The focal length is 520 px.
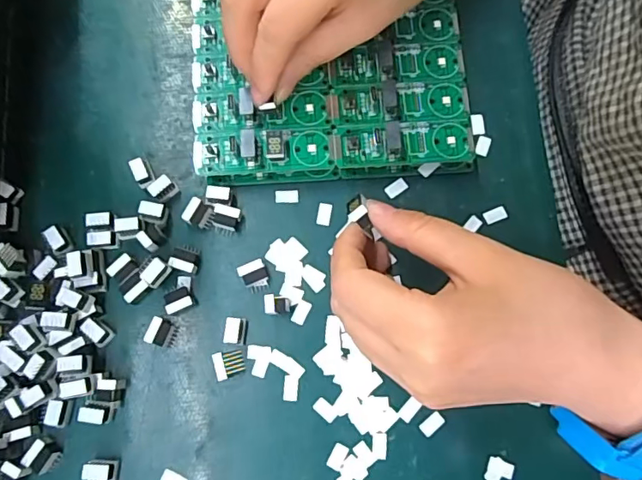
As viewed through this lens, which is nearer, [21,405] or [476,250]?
[476,250]

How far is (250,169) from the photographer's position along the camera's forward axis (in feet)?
0.839

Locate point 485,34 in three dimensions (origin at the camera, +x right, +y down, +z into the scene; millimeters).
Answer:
(89, -111, 283)

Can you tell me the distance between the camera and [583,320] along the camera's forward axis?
0.195m

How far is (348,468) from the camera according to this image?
23.9 centimetres

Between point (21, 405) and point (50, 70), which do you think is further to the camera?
point (50, 70)

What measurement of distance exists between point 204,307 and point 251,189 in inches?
2.55

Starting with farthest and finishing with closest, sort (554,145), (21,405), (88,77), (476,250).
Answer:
(554,145) → (88,77) → (21,405) → (476,250)

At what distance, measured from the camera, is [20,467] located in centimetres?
23.0

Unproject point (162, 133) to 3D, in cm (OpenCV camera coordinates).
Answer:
(-8.4, -5.7, 27.7)

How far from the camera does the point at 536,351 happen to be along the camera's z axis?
0.187 m

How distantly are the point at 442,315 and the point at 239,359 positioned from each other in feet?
0.360

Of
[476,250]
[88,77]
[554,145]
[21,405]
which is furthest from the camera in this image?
[554,145]

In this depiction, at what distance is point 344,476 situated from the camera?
23.8 cm

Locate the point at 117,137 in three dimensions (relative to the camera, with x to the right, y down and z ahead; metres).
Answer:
(-0.108, -0.054, 0.276)

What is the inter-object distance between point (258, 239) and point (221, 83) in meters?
0.081

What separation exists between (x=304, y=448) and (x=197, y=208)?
12.6cm

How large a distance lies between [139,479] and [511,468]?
0.170 m

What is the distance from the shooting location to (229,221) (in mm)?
259

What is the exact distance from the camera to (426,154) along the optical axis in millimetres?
257

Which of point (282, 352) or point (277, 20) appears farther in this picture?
point (282, 352)

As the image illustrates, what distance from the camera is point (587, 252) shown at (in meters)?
0.324

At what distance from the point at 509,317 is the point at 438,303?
26 mm
